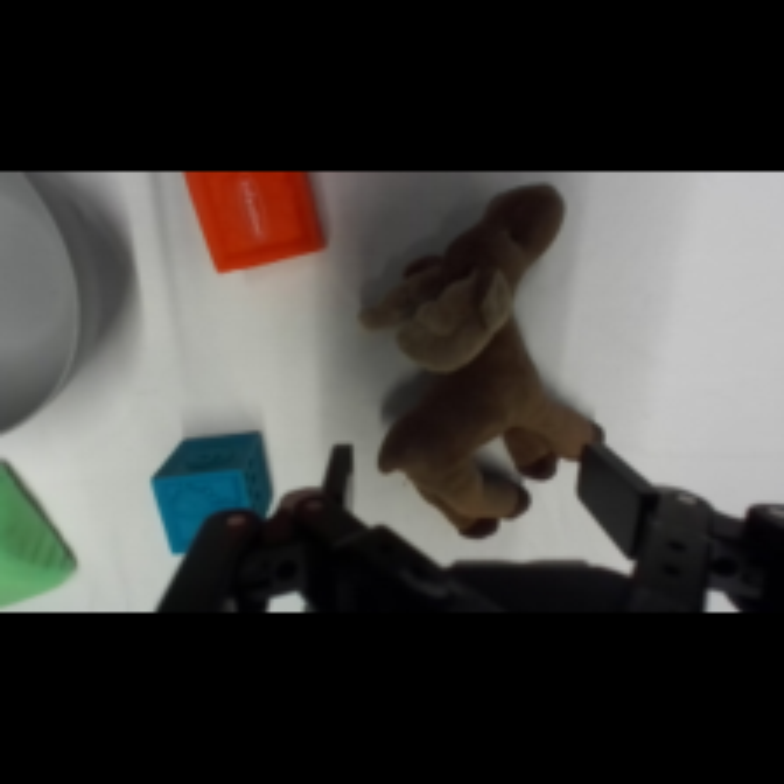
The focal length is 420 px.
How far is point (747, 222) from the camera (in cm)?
27.6
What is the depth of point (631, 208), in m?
0.270
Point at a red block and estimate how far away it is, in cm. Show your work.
Position in the image: (257, 215)
Edge pixels: (200, 225), (312, 197)
Size in pixels = sqrt((312 - 200)^2 + (225 - 197)^2) = 115 px
Physical size ≈ 5.7 cm
Depth = focal length * physical size / size in pixels = 420 * 5.7 / 115 = 20.8 cm
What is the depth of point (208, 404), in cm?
29.2
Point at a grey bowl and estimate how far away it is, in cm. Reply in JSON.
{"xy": [54, 299], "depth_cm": 26.5}
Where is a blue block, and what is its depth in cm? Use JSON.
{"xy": [211, 488], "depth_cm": 25.8}
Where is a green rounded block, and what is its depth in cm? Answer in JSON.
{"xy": [26, 540], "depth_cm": 29.2}
